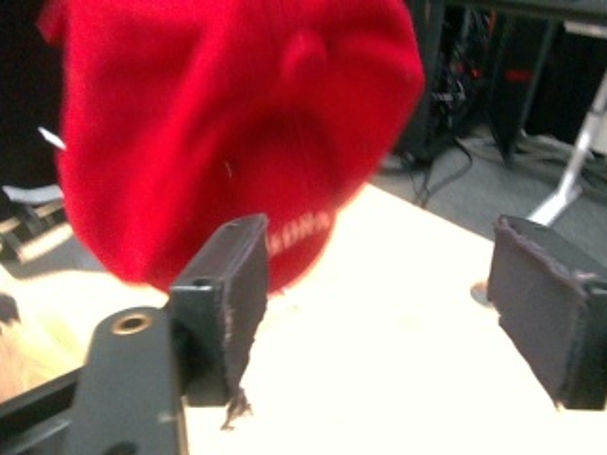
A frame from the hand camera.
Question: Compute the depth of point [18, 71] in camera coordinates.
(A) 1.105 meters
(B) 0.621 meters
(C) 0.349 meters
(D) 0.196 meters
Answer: A

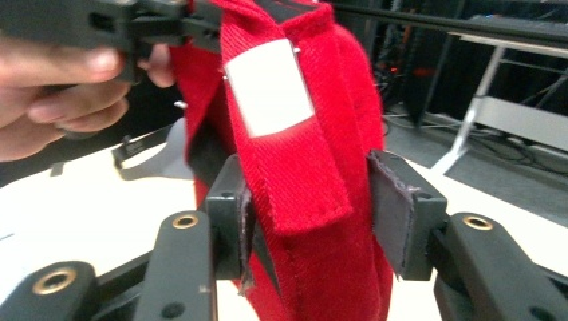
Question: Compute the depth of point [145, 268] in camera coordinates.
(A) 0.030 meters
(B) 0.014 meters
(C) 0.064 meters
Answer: C

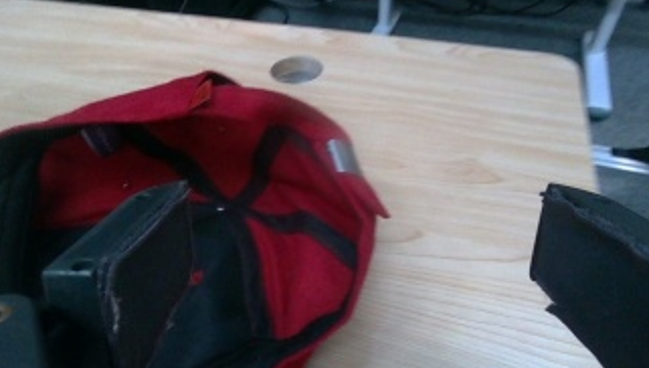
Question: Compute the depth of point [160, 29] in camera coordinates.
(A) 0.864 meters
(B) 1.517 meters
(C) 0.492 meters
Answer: C

